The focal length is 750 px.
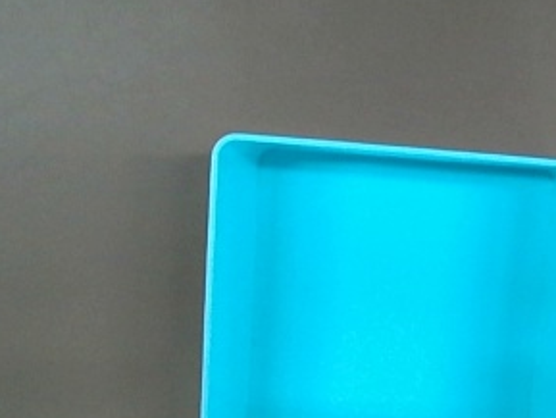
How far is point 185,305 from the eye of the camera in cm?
53.6

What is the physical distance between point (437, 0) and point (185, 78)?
0.573ft

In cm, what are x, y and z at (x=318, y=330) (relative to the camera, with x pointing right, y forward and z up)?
(2.9, 51.9, -8.4)

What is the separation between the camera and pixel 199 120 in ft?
1.694

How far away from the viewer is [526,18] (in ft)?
1.552

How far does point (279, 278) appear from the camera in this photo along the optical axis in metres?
0.515

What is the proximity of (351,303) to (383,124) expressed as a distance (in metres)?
0.125

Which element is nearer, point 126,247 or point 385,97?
point 385,97

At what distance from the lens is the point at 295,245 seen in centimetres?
51.1

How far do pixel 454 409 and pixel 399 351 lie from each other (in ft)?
0.190

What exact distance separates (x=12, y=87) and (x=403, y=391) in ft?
1.106

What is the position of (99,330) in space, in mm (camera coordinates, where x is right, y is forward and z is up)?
(-123, 545, -85)

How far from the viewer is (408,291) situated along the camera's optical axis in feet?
1.662

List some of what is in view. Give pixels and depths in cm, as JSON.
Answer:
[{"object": "bin", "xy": [399, 386], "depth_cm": 51.7}]

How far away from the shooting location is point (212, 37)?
50.8 centimetres

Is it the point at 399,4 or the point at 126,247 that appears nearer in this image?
the point at 399,4

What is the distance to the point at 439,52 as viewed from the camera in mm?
486
